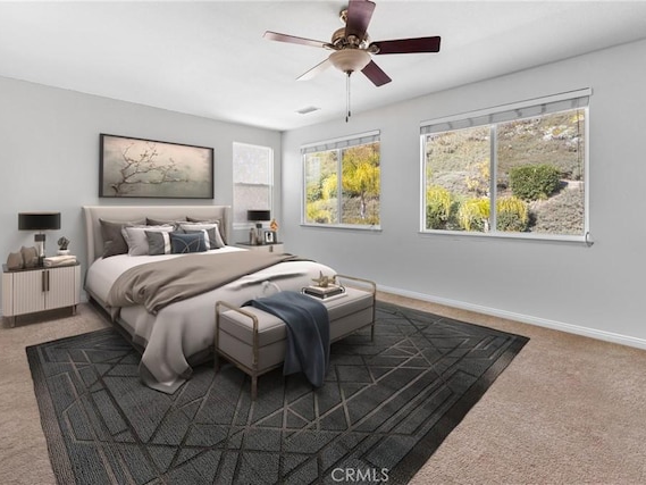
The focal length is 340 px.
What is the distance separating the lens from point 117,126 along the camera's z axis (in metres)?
4.54

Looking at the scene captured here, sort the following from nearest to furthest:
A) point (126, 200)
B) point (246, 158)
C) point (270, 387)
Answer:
point (270, 387)
point (126, 200)
point (246, 158)

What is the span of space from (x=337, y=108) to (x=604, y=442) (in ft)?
14.8

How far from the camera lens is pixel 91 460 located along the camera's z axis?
1.70m

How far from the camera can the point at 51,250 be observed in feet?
13.7

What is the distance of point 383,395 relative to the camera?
2.27m

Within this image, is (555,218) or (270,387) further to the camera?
(555,218)

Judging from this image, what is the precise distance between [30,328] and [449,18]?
15.6 feet

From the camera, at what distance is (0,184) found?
3.80 m

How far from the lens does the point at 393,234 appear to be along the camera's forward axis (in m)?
4.86

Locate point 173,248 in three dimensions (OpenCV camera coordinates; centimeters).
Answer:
(-181, 7, 421)

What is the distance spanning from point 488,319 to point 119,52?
4.56m

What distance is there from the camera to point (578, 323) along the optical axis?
335cm

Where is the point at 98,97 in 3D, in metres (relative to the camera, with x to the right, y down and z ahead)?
(-2.81, -1.82, 4.38)

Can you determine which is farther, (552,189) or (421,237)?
(421,237)

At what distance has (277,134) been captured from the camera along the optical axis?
646cm

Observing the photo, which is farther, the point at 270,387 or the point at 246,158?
the point at 246,158

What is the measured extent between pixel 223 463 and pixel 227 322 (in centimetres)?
94

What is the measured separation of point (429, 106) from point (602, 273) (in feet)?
8.71

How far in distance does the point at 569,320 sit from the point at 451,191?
75.1 inches

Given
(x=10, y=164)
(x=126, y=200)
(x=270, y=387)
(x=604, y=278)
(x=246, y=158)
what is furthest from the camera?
(x=246, y=158)

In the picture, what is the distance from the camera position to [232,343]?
7.84 feet

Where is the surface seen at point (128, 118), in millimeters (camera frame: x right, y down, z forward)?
(-2571, -1641, 4628)
